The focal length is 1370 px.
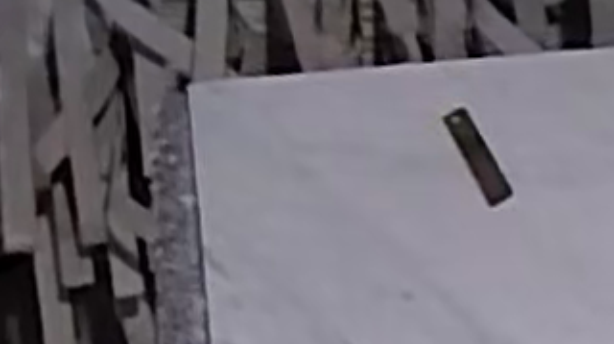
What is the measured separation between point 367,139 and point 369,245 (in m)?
0.13

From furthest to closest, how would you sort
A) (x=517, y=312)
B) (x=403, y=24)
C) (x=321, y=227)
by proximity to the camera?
(x=403, y=24) > (x=321, y=227) > (x=517, y=312)

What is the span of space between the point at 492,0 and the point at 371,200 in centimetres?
111.5

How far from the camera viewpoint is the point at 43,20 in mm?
1963

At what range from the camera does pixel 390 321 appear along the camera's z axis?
678mm

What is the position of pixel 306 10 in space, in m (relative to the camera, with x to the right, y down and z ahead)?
(-0.001, -0.207, 1.770)

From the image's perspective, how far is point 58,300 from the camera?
1818 mm

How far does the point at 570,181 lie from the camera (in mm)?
785

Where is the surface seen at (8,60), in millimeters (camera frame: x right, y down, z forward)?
(-413, -156, 1975)

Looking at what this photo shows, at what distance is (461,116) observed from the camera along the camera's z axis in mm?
837

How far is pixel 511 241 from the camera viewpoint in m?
0.75

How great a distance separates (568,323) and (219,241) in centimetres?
19.9

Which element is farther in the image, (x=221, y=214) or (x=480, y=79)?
(x=480, y=79)

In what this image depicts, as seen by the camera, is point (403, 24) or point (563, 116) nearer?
point (563, 116)

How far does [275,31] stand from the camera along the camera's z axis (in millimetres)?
1843

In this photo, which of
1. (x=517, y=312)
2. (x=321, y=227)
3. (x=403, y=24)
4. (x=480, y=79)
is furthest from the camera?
(x=403, y=24)

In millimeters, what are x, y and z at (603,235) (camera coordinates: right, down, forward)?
(165, 36, 753)

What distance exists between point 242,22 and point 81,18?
22.3 cm

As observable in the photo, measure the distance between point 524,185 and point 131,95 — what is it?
1141 mm

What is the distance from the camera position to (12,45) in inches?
78.52

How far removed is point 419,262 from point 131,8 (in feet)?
3.94

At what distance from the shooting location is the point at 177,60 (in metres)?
1.78

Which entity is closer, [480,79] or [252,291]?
[252,291]
